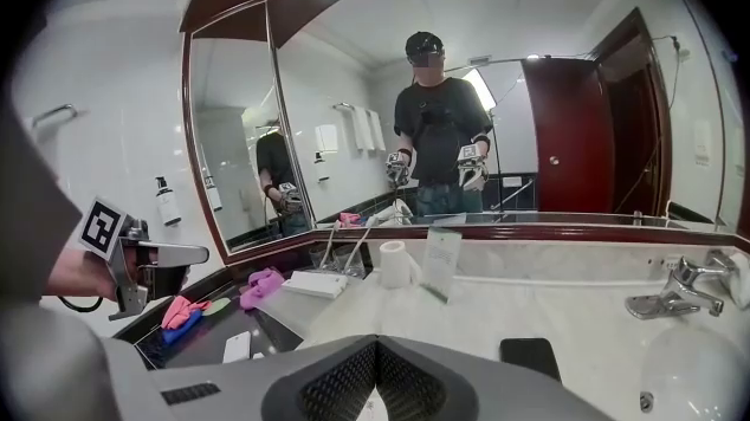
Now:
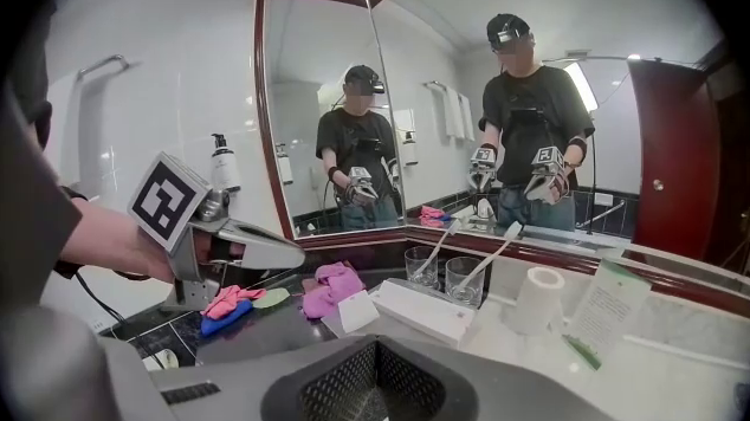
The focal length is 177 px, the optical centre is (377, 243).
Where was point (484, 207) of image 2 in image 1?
[398, 206]
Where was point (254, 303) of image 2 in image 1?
[204, 312]
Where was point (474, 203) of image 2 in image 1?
[392, 204]
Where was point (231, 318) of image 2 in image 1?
[187, 326]
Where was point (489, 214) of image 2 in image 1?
[404, 211]
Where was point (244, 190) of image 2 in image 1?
[183, 221]
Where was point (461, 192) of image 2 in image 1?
[379, 195]
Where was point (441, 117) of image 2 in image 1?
[351, 134]
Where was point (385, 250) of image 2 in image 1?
[299, 252]
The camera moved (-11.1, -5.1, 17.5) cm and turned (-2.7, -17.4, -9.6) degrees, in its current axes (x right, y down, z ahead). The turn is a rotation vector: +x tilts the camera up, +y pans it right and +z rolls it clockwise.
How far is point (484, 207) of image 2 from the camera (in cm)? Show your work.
In image 1: (398, 206)
Lens distortion: too large to triangulate
Depth by eye ≈ 117.2 cm
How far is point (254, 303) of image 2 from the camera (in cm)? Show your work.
In image 1: (204, 312)
Lens distortion: too large to triangulate
Depth by eye ≈ 45.7 cm
